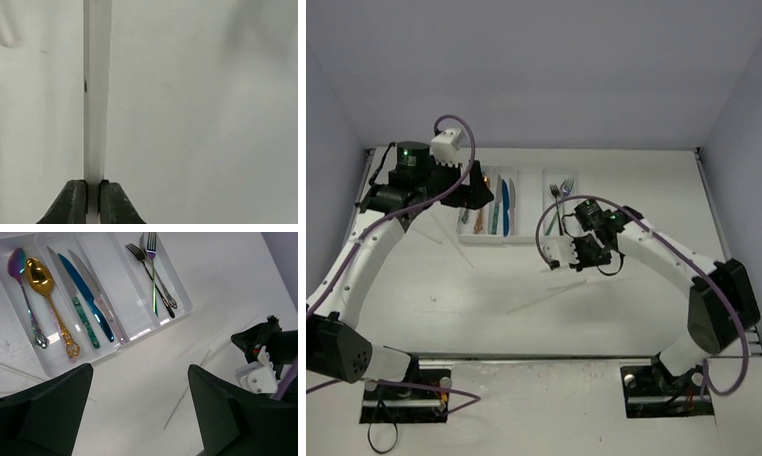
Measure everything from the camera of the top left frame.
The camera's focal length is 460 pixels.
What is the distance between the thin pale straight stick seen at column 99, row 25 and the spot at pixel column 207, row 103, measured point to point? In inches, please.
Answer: 3.4 inches
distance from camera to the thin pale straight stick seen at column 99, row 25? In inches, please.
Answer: 8.6 inches
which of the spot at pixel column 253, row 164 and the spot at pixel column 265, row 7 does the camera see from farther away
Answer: The spot at pixel column 253, row 164
